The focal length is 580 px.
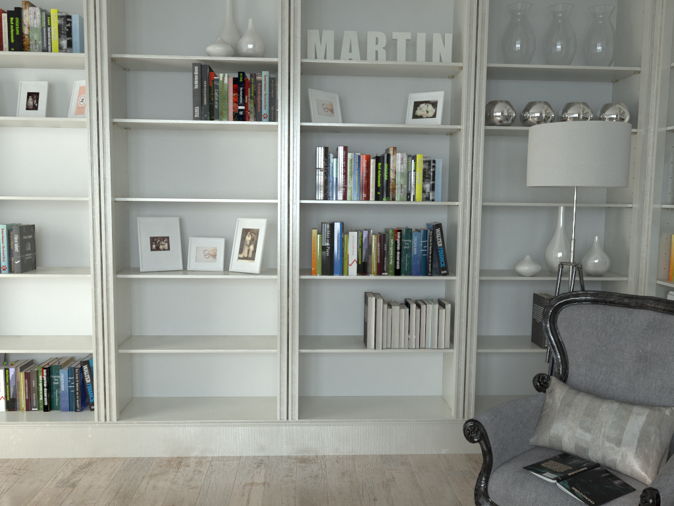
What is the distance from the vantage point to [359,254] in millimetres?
3195

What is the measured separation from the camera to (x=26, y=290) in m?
3.41

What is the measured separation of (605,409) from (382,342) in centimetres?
128

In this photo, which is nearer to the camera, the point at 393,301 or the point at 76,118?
the point at 76,118

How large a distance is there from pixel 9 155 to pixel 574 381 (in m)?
3.19

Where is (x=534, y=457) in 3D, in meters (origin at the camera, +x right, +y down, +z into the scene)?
(0.76, 0.79, 2.25)

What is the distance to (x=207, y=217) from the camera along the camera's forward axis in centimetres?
343

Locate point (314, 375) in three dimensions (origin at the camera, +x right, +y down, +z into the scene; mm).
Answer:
(-134, 748, 3555)

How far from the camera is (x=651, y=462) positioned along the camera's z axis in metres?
2.04

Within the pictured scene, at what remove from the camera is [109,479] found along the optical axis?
114 inches

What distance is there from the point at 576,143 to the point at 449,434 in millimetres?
1702

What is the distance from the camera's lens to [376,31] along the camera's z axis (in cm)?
317

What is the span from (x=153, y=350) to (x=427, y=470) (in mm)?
1587

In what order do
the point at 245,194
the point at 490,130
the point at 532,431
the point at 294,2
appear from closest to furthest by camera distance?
the point at 532,431, the point at 294,2, the point at 490,130, the point at 245,194

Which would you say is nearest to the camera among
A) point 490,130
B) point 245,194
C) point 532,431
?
point 532,431

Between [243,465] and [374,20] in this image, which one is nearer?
[243,465]

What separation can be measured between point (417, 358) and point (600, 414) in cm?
148

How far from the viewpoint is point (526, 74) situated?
129 inches

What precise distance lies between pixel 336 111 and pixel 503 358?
1803 mm

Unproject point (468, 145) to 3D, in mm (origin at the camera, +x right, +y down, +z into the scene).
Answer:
(700, -570, 3094)

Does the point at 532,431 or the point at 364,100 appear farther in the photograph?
the point at 364,100

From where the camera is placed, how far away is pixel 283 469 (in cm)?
303

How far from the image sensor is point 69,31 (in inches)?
122
